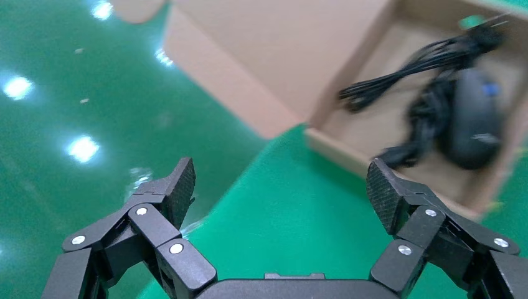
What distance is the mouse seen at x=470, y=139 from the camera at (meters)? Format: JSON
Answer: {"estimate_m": 0.258}
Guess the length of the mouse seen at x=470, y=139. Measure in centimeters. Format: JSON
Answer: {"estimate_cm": 9.2}
